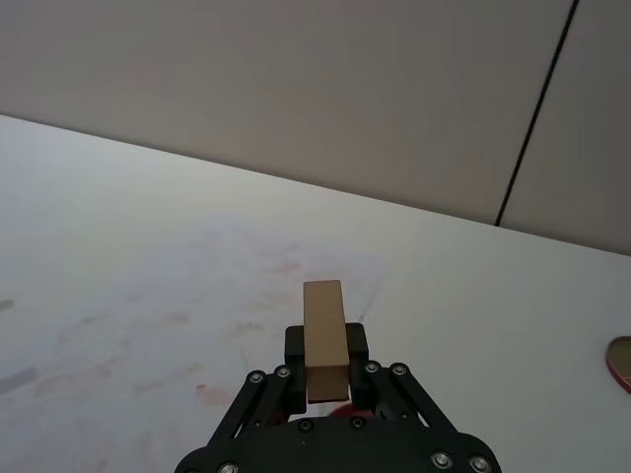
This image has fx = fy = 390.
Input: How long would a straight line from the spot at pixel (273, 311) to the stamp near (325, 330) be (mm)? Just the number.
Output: 148
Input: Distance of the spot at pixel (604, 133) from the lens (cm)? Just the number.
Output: 34.0
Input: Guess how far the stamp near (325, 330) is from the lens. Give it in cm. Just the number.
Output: 16.7
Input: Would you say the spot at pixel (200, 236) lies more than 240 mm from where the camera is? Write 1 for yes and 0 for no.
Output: 1
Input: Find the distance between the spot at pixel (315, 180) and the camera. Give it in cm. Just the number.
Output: 48.6
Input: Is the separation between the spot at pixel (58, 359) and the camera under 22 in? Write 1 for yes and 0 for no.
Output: 1
